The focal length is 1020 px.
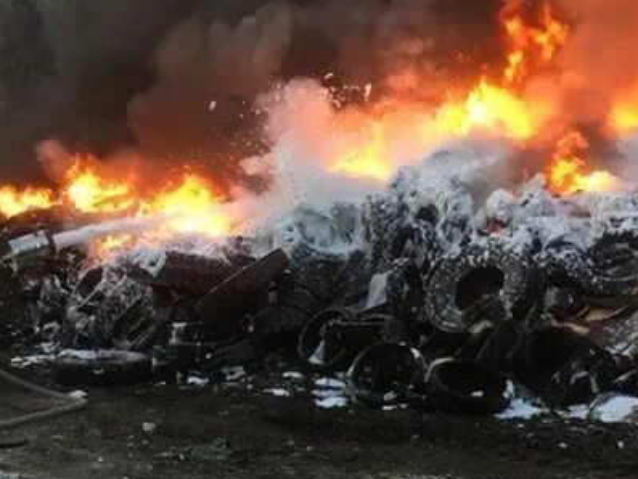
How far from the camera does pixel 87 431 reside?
7246mm

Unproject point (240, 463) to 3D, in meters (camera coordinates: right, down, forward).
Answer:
(-0.50, 1.41, 6.46)

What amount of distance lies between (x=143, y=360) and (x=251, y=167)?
4.96m

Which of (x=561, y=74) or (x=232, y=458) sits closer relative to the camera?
(x=232, y=458)

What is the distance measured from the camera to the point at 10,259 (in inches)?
468

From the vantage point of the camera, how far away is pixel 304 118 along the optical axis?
14.4 metres

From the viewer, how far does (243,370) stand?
30.7ft

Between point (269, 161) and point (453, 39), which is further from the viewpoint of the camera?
point (453, 39)

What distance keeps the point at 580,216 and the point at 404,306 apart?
1.83 meters

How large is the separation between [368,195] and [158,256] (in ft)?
7.79

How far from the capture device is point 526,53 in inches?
606

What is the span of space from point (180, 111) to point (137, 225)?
456 centimetres

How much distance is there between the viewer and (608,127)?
12509 mm

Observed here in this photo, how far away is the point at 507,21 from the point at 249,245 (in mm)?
7133

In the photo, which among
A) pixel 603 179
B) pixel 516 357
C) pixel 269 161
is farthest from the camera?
pixel 269 161

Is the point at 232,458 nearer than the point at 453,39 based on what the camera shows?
Yes

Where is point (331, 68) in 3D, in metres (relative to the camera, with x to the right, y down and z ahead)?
(0.20, -2.72, 16.29)

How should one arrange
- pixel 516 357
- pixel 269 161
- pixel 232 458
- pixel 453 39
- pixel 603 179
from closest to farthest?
pixel 232 458 < pixel 516 357 < pixel 603 179 < pixel 269 161 < pixel 453 39

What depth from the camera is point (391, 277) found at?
32.2ft

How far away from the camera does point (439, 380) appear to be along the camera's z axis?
7.68 m

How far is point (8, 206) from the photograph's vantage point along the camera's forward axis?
16583 mm

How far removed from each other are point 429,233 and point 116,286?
11.1 feet

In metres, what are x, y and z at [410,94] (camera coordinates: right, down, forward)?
(1.33, -2.14, 15.07)
